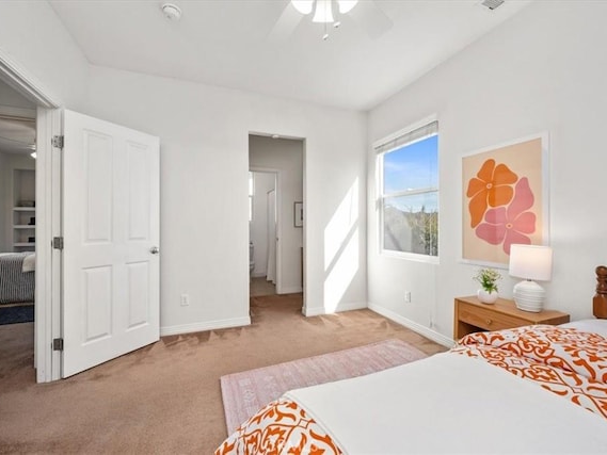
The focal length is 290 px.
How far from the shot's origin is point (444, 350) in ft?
8.94

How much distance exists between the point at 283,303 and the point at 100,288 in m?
2.49

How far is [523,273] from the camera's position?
6.36 feet

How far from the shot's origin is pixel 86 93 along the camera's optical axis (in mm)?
2777

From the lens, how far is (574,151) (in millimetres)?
1897

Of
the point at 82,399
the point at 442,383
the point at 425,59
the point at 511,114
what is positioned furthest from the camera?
the point at 425,59

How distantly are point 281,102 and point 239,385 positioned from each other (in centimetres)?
306

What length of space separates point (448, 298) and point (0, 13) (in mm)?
3755

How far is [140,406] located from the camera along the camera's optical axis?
1.86 metres

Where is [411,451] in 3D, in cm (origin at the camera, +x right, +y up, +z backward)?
(23, -49, -64)

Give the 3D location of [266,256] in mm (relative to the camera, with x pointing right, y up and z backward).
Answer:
(-868, -665, -6750)

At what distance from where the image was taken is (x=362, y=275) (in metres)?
4.07

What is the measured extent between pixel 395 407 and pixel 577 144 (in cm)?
210

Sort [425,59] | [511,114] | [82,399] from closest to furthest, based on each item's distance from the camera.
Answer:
1. [82,399]
2. [511,114]
3. [425,59]

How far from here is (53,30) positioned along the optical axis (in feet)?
7.04

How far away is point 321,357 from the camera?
101 inches

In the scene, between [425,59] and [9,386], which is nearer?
[9,386]

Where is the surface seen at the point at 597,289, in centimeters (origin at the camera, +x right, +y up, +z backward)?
(170, -36, -172)

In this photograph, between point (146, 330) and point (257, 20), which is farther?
point (146, 330)

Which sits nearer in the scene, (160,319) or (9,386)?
(9,386)

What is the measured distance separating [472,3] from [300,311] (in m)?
3.53

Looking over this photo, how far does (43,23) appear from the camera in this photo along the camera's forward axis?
1.99 m

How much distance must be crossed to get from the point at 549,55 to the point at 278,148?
3.61m
